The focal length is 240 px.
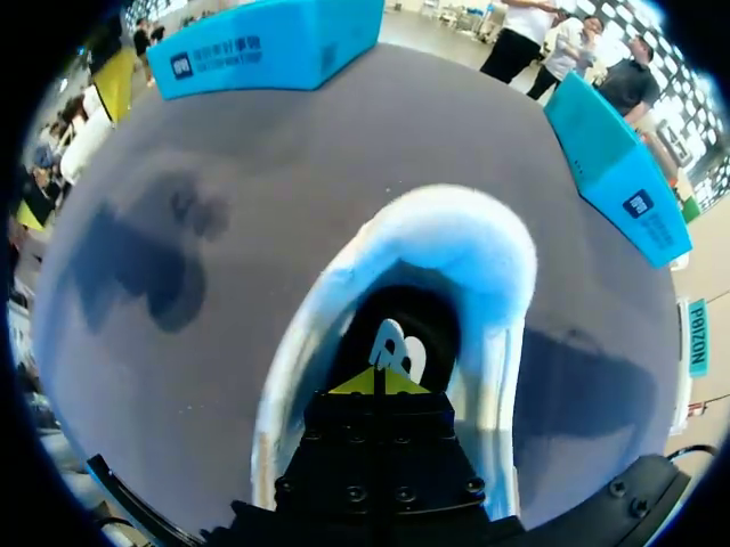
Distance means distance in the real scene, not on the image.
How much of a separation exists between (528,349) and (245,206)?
0.865 ft

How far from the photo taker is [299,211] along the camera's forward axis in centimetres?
17.5

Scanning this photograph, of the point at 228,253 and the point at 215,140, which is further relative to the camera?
the point at 215,140

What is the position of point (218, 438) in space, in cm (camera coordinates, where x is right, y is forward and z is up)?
(-11.6, 11.4, -11.3)

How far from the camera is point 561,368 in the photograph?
16.7 centimetres

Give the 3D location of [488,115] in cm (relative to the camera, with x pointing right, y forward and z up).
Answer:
(16.2, 27.3, 24.9)

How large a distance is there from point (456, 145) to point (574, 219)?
7.20 inches

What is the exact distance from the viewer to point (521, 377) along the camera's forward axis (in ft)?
0.525

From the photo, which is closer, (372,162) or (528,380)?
(528,380)

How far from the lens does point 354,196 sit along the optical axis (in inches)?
7.31

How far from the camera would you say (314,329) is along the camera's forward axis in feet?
0.238

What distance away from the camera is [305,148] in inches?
7.74

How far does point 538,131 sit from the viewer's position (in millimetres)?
296

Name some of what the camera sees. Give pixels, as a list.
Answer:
- dark insole (428, 325)
- small dark label (181, 65)

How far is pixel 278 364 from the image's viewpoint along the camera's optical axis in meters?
0.068

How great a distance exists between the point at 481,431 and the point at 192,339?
18.7cm

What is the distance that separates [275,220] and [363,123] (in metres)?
0.146
